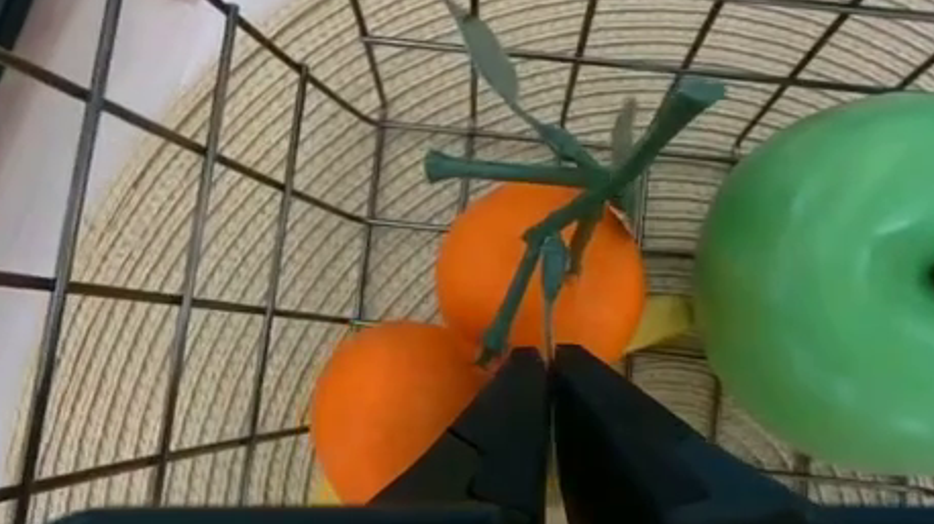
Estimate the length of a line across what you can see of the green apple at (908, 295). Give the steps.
Actual size ≈ 7.2 cm
Opposite edges: (908, 94), (908, 472)
Size in pixels = 472 - 94 = 378 px
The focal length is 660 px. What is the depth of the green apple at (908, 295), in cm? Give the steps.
Distance = focal length * actual size / size in pixels = 660 * 7.2 / 378 = 12.6 cm
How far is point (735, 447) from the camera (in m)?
0.182
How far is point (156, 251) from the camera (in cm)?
19.2
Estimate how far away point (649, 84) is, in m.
0.198
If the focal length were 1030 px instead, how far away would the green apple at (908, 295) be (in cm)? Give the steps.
Distance = focal length * actual size / size in pixels = 1030 * 7.2 / 378 = 19.6 cm
